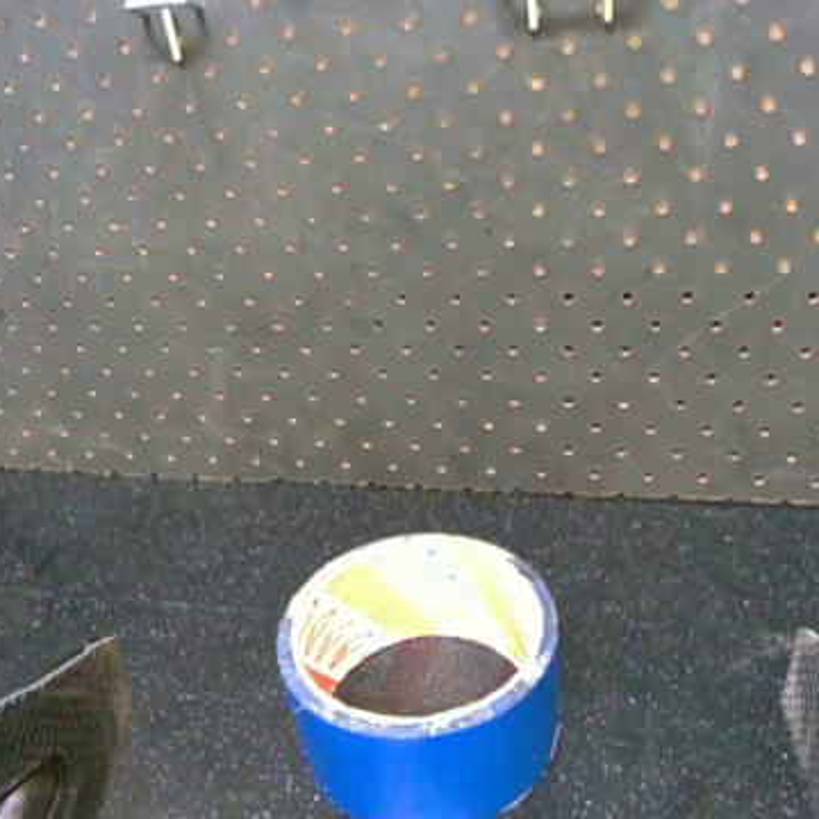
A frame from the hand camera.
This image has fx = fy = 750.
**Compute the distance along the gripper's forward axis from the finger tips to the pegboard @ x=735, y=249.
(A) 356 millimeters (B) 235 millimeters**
(B) 235 millimeters

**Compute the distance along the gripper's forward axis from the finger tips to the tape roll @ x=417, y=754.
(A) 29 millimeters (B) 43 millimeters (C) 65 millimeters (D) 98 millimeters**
(C) 65 millimeters

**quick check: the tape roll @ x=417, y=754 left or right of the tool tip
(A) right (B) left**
(B) left

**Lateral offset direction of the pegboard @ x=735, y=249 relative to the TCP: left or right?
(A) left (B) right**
(B) right

